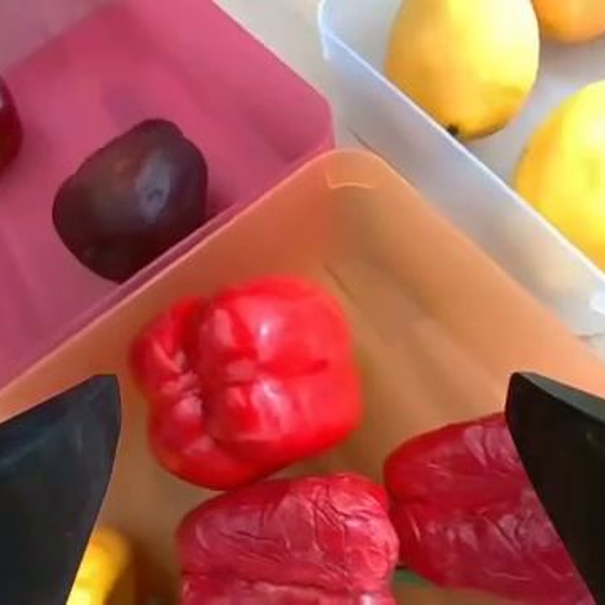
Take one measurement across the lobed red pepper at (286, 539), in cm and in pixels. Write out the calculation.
Physical size ≈ 7.0 cm
Endpoints: (177, 539), (395, 539)
Size in pixels = 395 - 177 = 218 px
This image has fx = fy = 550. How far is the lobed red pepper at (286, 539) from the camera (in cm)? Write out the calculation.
Distance = focal length * physical size / size in pixels = 550 * 7.0 / 218 = 17.7 cm
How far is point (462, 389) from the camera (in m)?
0.230
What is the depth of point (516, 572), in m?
0.157
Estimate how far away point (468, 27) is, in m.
0.222
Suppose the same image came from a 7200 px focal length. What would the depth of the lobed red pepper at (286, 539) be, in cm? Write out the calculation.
Distance = focal length * physical size / size in pixels = 7200 * 7.0 / 218 = 231.2 cm
